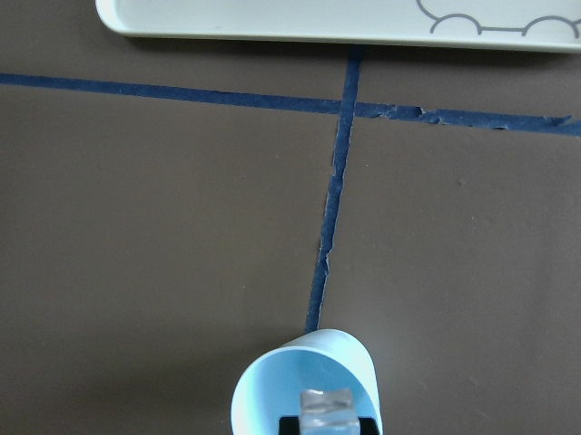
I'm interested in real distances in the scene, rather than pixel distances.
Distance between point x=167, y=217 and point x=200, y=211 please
It comes to 2.8 centimeters.

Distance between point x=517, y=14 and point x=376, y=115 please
It comes to 10.4 centimeters.

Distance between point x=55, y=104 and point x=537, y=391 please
It comes to 41.9 centimeters.

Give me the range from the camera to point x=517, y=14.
The camera is 25.8 centimeters from point x=517, y=14.

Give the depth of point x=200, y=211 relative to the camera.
Roughly 31.8 centimeters.

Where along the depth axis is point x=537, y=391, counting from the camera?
Its depth is about 25.3 centimeters.

